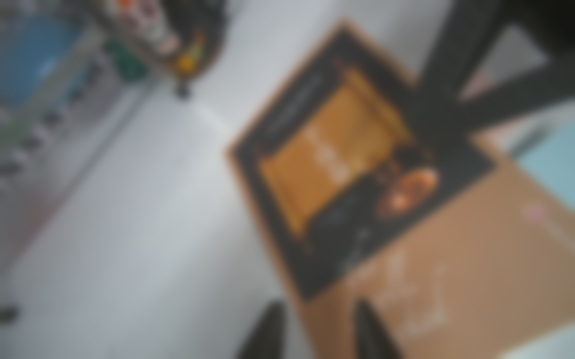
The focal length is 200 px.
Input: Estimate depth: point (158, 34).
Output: 20.4 centimeters
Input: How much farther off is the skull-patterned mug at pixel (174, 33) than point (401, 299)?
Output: 9.1 centimeters
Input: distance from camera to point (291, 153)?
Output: 17.4 centimeters
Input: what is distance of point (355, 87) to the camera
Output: 16.0 centimeters
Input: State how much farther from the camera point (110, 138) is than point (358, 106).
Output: 13.5 centimeters
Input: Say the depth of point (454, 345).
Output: 10.6 centimeters
